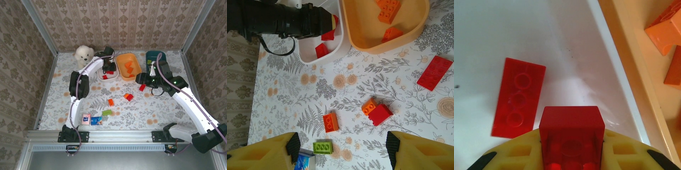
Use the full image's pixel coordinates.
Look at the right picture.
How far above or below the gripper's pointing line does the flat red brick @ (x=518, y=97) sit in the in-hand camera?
up by 0.016 m
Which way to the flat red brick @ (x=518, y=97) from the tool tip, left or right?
left
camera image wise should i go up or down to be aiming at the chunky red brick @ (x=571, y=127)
up
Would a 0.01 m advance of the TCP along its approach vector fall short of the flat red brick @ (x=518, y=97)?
yep
